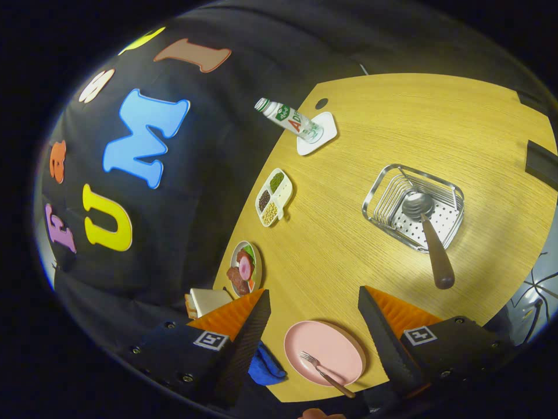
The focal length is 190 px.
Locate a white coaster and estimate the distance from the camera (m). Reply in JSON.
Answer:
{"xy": [328, 133], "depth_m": 0.440}

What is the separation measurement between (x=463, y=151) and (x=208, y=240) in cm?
78.5

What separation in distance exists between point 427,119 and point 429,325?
1.223 ft

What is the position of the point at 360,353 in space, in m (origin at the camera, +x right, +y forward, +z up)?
(0.098, 0.169, -0.227)

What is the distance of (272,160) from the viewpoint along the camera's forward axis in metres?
0.626

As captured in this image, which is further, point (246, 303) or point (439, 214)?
point (439, 214)

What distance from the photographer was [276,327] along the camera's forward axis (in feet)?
1.144

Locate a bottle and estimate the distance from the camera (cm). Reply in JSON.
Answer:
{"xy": [289, 119], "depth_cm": 40.7}

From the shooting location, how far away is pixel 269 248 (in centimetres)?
46.3

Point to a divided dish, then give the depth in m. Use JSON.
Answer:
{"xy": [274, 196], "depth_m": 0.499}

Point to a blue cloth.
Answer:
(265,366)

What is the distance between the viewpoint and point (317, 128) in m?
0.454

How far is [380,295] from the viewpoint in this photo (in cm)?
10.6

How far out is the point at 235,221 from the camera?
0.698 m

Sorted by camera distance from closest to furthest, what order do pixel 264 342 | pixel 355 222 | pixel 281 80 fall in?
1. pixel 355 222
2. pixel 264 342
3. pixel 281 80

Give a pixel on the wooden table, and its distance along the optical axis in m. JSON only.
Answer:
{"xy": [430, 128], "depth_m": 0.223}

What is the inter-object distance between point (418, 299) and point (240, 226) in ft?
1.902

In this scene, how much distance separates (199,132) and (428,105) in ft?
2.011

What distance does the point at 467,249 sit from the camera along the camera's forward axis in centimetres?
13.2

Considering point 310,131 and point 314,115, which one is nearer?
point 310,131

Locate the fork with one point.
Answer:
(327,377)

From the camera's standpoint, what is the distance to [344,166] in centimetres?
35.8

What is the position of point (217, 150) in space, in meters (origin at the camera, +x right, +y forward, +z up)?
(-0.206, 0.568, 0.216)
